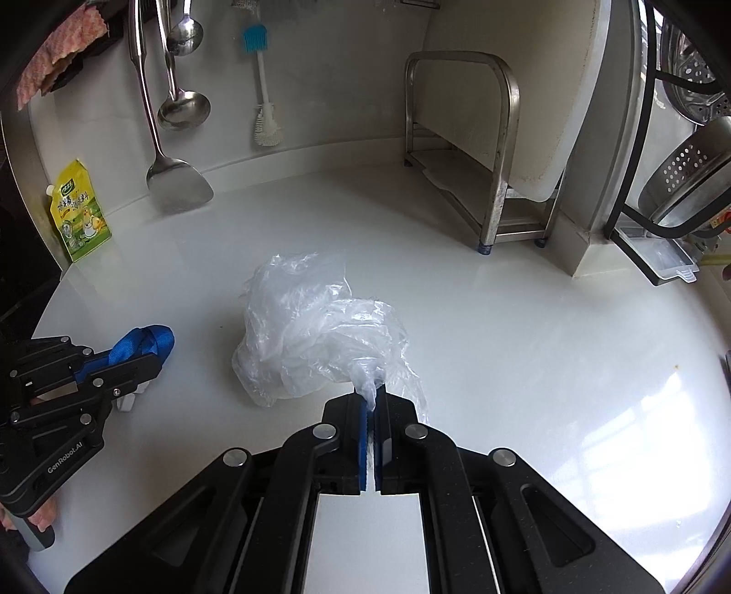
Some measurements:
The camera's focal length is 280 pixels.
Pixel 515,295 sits 199 millimeters from the camera.
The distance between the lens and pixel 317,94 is 283 millimeters.
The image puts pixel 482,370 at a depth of 162 millimeters.
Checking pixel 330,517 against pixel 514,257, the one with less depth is pixel 330,517.
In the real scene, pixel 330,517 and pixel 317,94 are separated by 426 millimeters, point to point.
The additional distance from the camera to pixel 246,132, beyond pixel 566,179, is 125 millimeters.
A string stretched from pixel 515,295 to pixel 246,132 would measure 385 millimeters.
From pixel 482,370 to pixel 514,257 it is 124 millimeters.
